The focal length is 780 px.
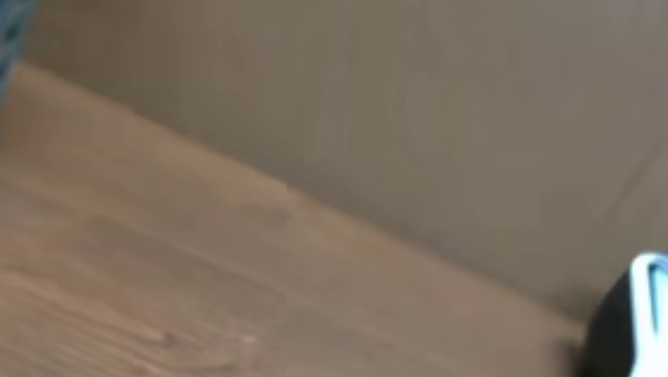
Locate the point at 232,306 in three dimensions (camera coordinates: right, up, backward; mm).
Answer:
(-59, -68, -442)

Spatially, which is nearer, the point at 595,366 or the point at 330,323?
the point at 330,323

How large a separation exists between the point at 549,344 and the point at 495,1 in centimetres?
25.3

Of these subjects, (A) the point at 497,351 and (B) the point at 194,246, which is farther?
(A) the point at 497,351

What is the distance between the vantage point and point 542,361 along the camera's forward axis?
0.550 meters

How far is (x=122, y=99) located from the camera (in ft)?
2.098

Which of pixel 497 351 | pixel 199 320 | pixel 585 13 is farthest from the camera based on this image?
pixel 585 13

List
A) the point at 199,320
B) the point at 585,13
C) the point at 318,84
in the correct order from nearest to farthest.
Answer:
the point at 199,320, the point at 585,13, the point at 318,84

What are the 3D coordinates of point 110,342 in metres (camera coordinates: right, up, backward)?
(-0.110, -0.075, -0.370)

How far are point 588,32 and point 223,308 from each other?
1.087ft

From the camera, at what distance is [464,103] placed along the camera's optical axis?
0.604 metres

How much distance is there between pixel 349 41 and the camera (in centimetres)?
60.1

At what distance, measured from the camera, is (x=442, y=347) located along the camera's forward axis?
505 millimetres

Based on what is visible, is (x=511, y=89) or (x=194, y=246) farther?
(x=511, y=89)

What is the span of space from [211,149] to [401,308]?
8.19 inches

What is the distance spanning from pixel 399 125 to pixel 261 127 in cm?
11.0

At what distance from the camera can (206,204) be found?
0.542 metres

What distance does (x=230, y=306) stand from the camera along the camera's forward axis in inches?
17.41

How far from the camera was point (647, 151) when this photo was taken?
0.596 meters

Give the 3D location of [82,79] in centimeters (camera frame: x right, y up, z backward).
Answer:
(-20.7, 8.8, -63.9)

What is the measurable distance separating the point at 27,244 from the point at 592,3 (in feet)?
1.349

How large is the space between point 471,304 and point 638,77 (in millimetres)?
201

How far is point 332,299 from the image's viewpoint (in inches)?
19.64
